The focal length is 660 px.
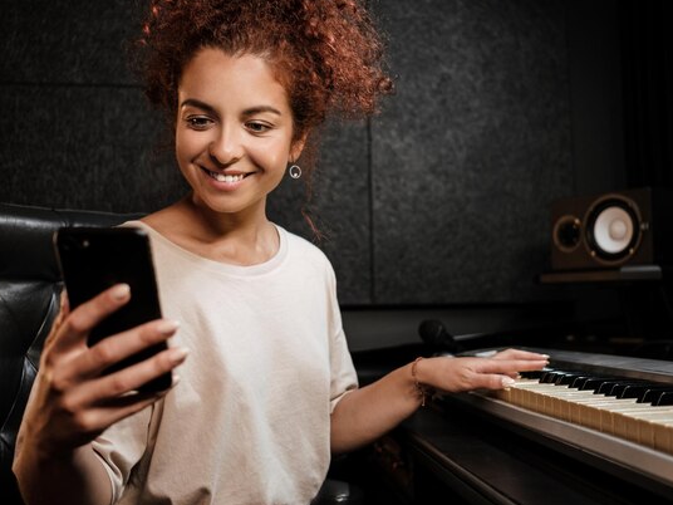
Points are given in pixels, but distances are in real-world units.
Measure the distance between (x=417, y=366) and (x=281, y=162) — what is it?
0.40 metres

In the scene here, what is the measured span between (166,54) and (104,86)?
1.02m

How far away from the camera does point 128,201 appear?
197 centimetres

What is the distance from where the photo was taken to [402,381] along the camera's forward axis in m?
1.12

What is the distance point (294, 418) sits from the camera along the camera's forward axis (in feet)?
3.53

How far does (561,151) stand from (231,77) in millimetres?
1681

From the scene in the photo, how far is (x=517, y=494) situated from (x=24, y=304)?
919mm

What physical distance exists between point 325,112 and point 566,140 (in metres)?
1.45

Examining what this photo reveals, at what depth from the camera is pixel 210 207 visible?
102cm

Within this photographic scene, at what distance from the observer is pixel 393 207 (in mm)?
2234

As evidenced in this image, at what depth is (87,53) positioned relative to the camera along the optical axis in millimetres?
1996

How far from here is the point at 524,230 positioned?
2305mm

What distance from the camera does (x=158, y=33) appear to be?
3.69 feet

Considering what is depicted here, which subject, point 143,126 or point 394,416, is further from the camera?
point 143,126

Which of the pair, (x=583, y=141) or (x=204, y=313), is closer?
(x=204, y=313)

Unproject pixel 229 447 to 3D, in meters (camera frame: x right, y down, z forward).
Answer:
(-0.16, 0.29, 0.98)

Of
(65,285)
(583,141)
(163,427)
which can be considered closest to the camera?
(65,285)

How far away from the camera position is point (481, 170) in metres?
2.29

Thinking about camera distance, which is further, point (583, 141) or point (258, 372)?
point (583, 141)

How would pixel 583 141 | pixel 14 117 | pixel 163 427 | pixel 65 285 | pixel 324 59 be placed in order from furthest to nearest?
1. pixel 583 141
2. pixel 14 117
3. pixel 324 59
4. pixel 163 427
5. pixel 65 285

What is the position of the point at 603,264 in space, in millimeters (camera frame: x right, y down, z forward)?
(738, 33, 1808)

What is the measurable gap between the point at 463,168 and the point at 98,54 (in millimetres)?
1229

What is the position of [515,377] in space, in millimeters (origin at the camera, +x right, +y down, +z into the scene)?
(277, 194, 1017)
